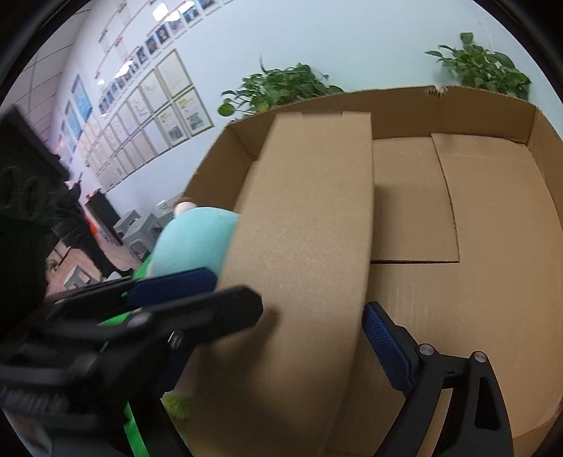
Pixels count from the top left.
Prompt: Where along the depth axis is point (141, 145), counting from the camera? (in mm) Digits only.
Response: 1489

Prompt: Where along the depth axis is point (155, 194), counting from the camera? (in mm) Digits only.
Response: 1918

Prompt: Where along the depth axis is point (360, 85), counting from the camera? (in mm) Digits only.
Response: 717

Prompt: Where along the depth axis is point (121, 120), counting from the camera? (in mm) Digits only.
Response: 1323

